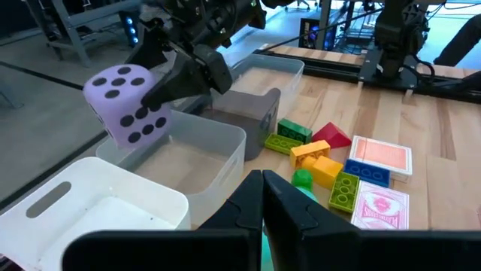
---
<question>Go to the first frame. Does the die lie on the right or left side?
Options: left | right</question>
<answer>left</answer>
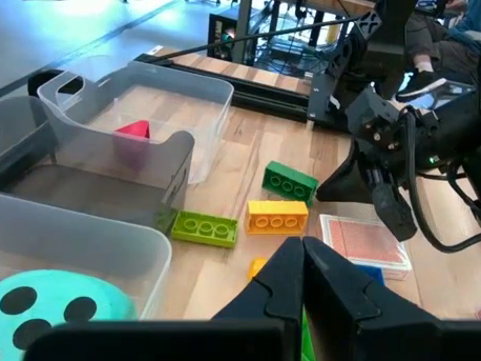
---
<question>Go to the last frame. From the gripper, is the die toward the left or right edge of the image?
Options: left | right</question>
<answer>left</answer>
